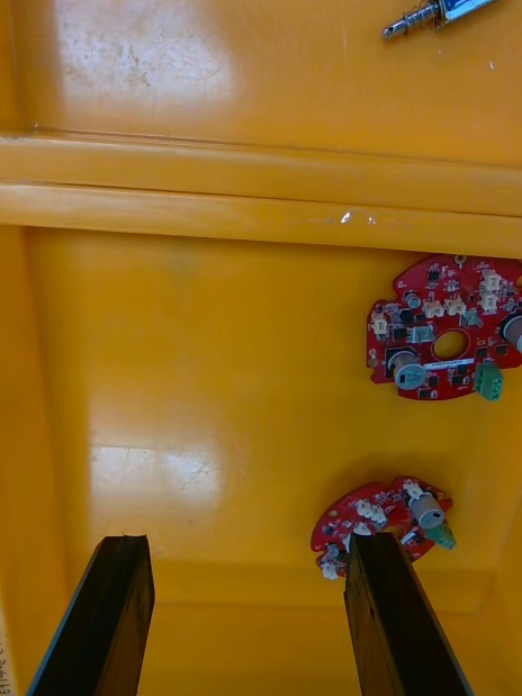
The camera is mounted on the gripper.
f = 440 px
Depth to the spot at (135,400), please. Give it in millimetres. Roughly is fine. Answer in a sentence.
In camera coordinates, the spot at (135,400) has a depth of 256 mm.
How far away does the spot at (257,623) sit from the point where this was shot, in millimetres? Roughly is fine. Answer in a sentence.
The distance from the camera to the spot at (257,623) is 313 mm.
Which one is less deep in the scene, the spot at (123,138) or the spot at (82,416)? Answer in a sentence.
Of the two, the spot at (123,138) and the spot at (82,416), the one nearest the camera is the spot at (123,138).
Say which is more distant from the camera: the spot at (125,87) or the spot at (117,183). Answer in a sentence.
Ranking the spot at (125,87) and the spot at (117,183) by depth, the farther comes out as the spot at (125,87).
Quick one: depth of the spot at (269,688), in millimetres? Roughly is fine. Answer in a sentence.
The camera sees the spot at (269,688) at a depth of 280 mm.
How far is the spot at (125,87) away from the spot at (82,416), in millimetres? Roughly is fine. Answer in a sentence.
In the real scene, the spot at (125,87) and the spot at (82,416) are separated by 177 mm, point to point.
